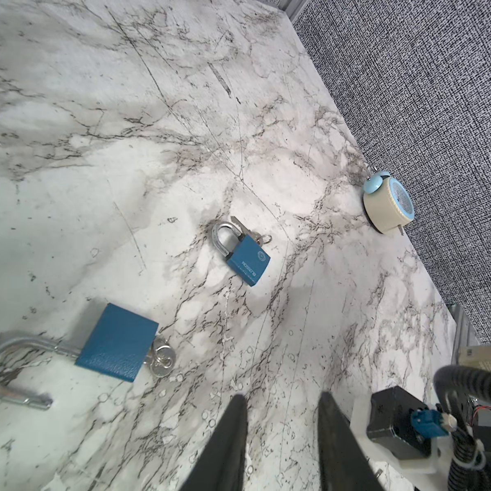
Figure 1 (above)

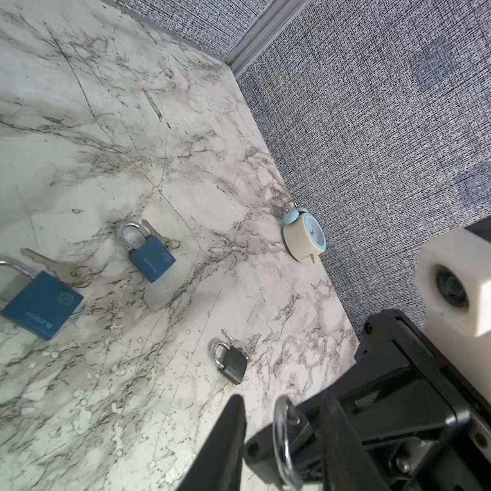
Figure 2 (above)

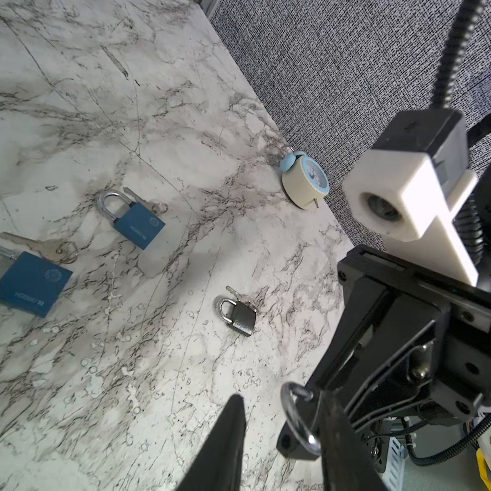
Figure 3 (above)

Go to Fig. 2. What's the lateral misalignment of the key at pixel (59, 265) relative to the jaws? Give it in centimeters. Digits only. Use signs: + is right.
-18.2

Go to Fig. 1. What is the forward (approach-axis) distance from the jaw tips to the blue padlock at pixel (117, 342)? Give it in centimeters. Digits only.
7.1

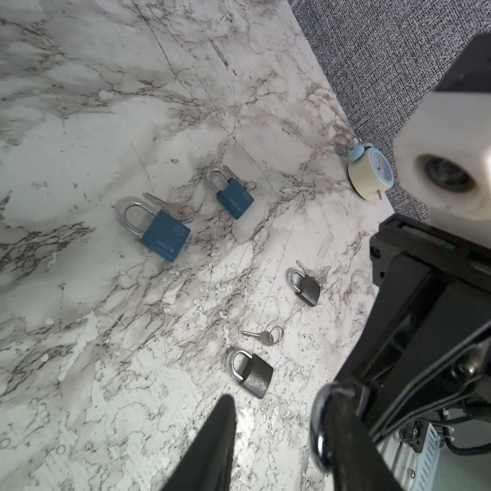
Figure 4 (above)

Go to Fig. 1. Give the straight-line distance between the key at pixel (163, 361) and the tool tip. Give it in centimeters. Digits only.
12.8

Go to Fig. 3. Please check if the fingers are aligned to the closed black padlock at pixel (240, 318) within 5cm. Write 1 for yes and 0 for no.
0

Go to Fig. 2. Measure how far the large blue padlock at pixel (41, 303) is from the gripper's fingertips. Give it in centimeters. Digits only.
20.4

